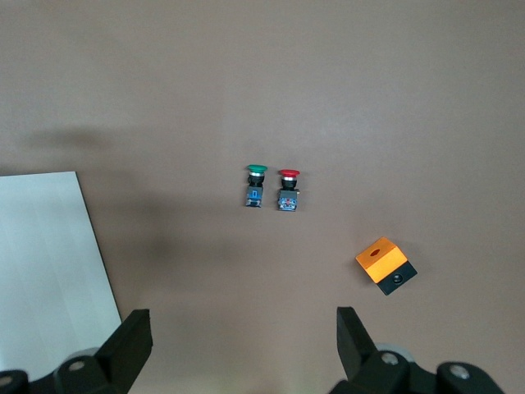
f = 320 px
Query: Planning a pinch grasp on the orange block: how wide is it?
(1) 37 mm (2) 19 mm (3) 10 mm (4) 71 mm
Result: 4
